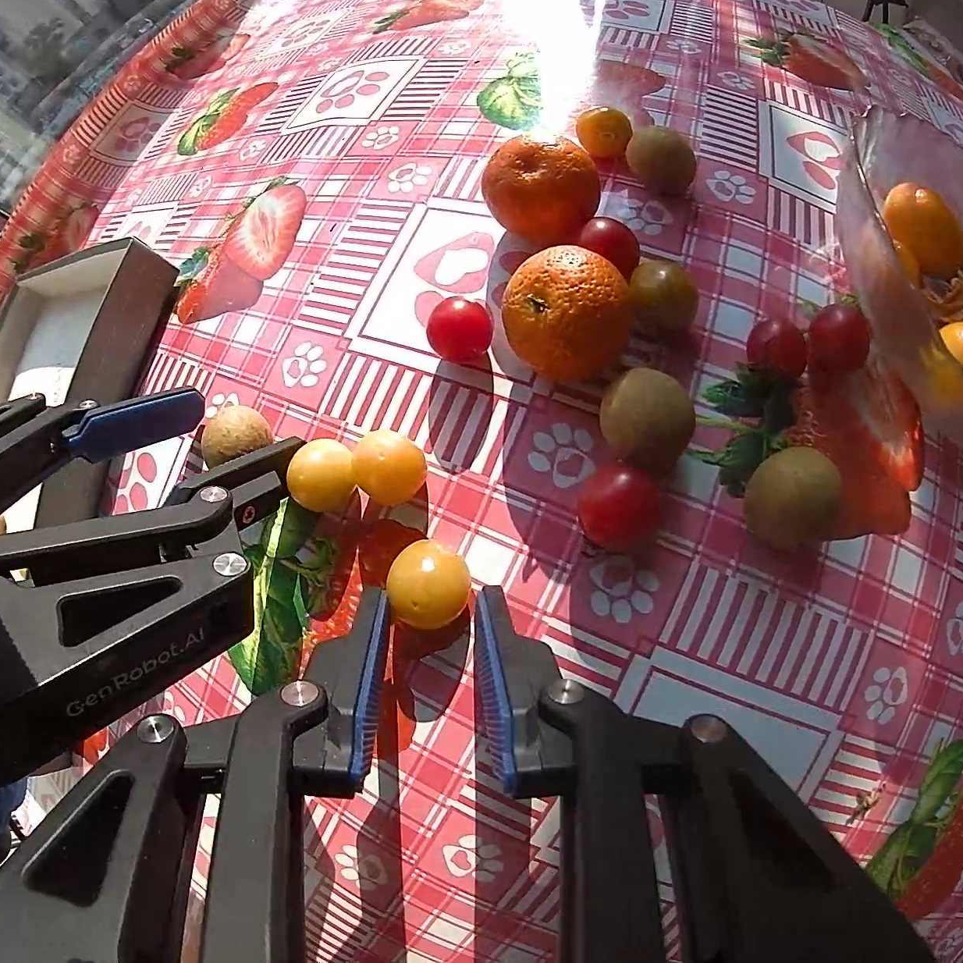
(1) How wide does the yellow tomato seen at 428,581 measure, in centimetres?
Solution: 2.2 cm wide.
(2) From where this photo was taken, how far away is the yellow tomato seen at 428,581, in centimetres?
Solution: 11.9 cm or so.
